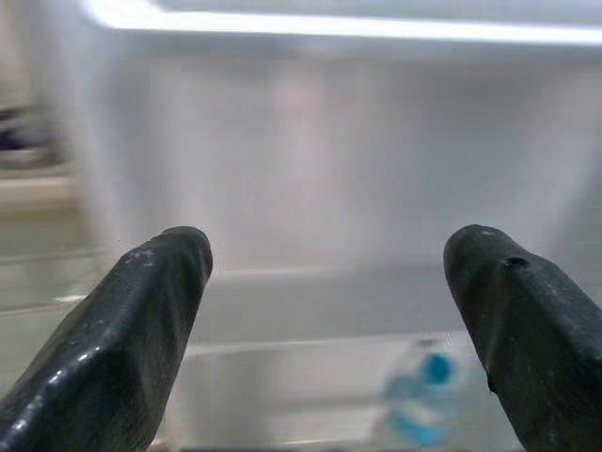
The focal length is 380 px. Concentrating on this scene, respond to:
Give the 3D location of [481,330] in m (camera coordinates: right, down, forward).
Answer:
(0.039, 0.023, 0.084)

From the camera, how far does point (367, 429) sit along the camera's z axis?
1.484 feet

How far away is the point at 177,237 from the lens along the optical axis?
0.290 feet

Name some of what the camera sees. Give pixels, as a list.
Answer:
- bottle [421, 411]

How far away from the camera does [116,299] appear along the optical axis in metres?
0.064

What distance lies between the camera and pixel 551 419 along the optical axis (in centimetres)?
6.3

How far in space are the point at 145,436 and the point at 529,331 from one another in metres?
0.070

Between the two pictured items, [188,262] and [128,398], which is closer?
[128,398]

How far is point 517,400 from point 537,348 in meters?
0.013

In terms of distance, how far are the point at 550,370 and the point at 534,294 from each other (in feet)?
0.041

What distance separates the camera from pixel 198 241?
0.317 ft

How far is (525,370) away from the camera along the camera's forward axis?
2.68 inches

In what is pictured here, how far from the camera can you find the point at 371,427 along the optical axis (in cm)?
44.9

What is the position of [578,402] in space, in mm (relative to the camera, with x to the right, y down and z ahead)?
(42, 27, 58)

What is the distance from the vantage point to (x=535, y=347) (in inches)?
2.57

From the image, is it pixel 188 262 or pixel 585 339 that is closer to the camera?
pixel 585 339

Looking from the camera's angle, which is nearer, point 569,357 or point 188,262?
point 569,357
